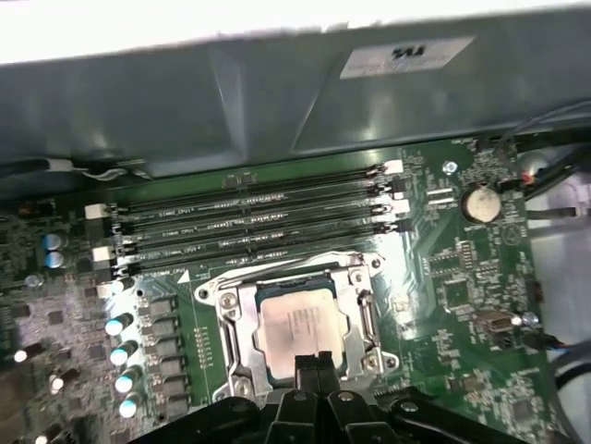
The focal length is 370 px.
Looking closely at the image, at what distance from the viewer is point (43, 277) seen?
0.603ft

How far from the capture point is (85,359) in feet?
0.609

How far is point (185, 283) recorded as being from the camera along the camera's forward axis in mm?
191

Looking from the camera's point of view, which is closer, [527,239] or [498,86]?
[498,86]

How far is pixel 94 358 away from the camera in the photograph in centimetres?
18.6

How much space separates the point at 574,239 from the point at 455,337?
10.7 cm

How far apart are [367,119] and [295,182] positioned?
0.060 meters

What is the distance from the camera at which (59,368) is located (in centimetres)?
18.4

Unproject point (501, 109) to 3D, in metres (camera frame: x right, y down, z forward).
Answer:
(0.094, -0.052, 0.164)

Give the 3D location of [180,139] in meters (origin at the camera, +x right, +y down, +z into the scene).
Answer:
(-0.043, -0.033, 0.140)

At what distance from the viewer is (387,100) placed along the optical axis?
0.125 metres

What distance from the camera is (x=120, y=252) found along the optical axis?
0.583ft

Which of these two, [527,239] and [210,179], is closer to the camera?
[210,179]

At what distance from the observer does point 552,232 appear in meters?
0.233

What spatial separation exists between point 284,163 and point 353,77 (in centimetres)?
10.0

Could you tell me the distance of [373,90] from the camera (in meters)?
0.113

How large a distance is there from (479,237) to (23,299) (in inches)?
9.73

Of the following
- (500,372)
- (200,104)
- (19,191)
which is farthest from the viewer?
(500,372)

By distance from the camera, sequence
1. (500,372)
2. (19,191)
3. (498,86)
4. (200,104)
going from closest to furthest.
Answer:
1. (200,104)
2. (498,86)
3. (19,191)
4. (500,372)

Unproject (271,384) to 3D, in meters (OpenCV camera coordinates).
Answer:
(-0.011, 0.082, 0.190)

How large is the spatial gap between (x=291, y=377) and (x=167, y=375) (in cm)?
6.3

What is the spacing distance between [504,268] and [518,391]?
2.86 inches

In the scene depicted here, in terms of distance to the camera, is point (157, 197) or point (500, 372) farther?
point (500, 372)
